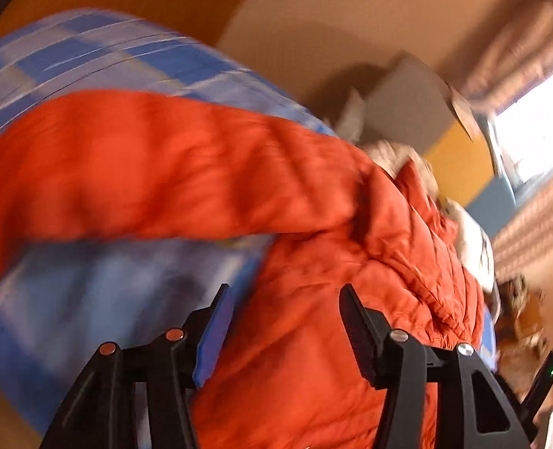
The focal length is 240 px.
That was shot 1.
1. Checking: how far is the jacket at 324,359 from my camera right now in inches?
5.4
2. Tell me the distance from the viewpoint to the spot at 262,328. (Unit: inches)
5.2
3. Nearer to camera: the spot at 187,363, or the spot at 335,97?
spot at 187,363
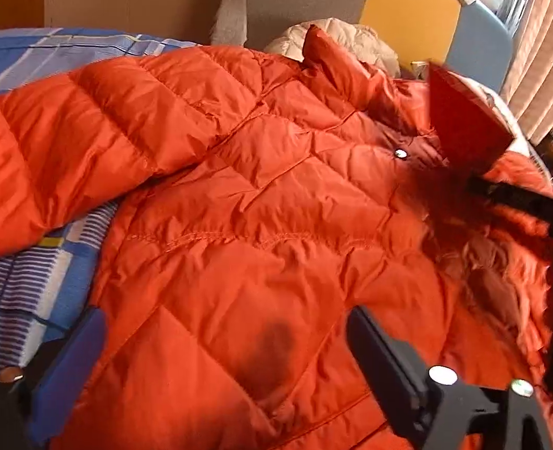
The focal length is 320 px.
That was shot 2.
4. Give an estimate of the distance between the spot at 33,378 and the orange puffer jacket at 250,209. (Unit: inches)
5.8
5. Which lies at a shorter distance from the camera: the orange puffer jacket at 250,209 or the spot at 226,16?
orange puffer jacket at 250,209
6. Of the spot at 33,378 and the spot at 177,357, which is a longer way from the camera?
spot at 177,357
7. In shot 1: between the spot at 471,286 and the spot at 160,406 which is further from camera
spot at 471,286
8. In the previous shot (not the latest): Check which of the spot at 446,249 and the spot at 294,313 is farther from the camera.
spot at 446,249
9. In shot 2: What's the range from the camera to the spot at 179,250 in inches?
6.2
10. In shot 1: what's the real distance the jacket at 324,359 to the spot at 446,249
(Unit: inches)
12.1
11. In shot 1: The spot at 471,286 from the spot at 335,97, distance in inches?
50.1
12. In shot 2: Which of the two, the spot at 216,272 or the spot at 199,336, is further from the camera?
spot at 216,272
